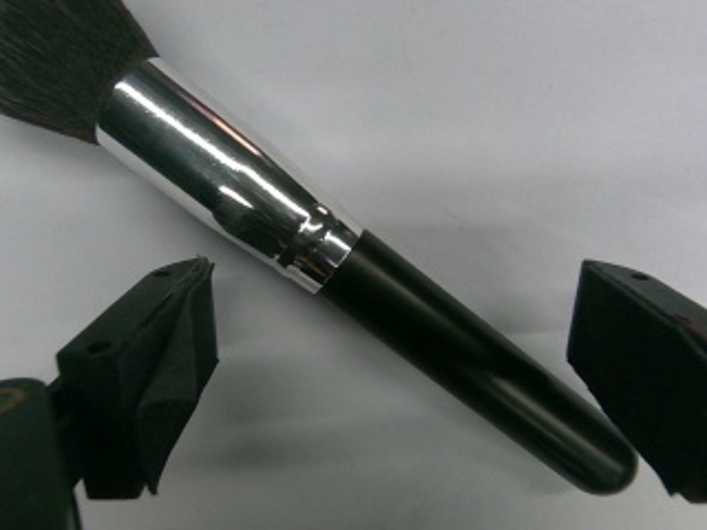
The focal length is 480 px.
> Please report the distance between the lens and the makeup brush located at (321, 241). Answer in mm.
90
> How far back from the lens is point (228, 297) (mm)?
104
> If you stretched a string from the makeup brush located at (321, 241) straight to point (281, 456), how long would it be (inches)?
2.0
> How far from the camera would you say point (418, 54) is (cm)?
10.6
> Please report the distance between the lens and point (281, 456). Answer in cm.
10.5
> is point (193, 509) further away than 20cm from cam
No
